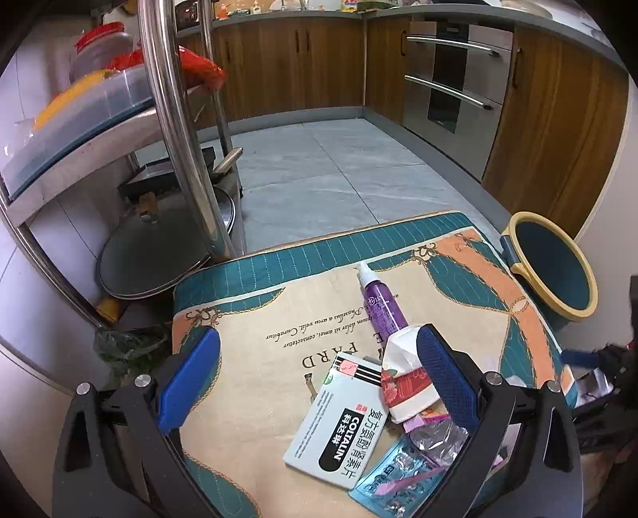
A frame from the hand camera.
- camera to point <281, 164> distance pls
Roughly is fine. Don't use digits.
- One hundred two centimetres.
- So is point <241, 104> further from the camera than 270 centimetres, would you say?
- No.
- Tell me how far into the scene point <471, 100> sits, measured from the camera. Roughly is fine. Don't use digits.
- Fifty-seven centimetres.
- Between point <338, 269> and point <416, 146>, what's the distance? Roughly is fine. Don't use digits.
- One hundred four centimetres.
- How far apart, point to point, are point <471, 100> and point <241, 104>? Roughly is fine. Don't use digits.
- One hundred twenty-five centimetres.
- Under 200 centimetres from the camera, point <416, 146>?
- Yes.
- Depth estimate for point <259, 82>, please. Roughly is fine. Don't use digits.
- One hundred fourteen centimetres.
- Is point <338, 269> farther from the camera than point <280, 62>, or is it the other way around?
- Point <280, 62>.
